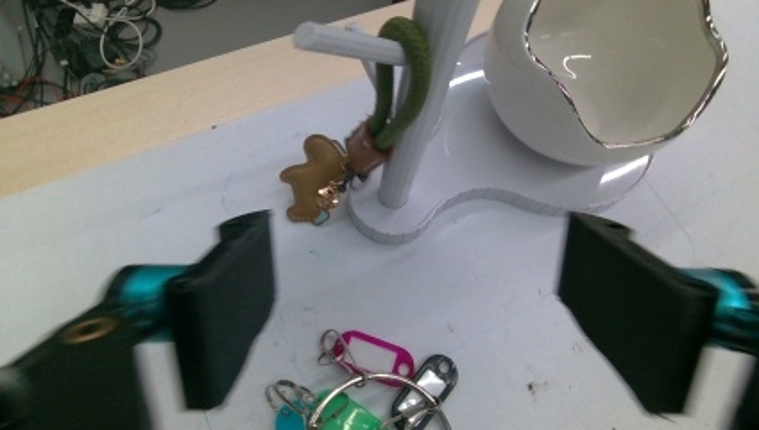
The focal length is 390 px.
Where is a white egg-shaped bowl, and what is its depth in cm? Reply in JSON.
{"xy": [604, 67], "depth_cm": 27.0}
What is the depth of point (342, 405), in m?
0.206
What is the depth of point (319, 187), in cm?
24.6
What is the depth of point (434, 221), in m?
0.263
